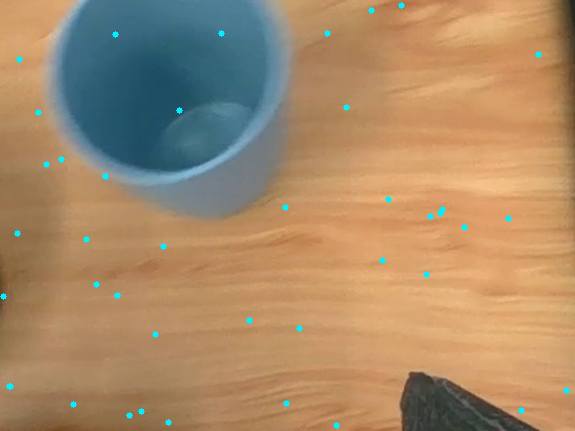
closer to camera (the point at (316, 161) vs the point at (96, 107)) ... the point at (96, 107)
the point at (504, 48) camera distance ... 0.406 m
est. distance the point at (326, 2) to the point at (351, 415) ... 0.177 m
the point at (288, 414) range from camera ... 0.377 m
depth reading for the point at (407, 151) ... 0.399 m
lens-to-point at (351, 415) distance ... 0.375 m
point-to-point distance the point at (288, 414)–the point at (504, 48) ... 0.174 m
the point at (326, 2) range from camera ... 0.417 m
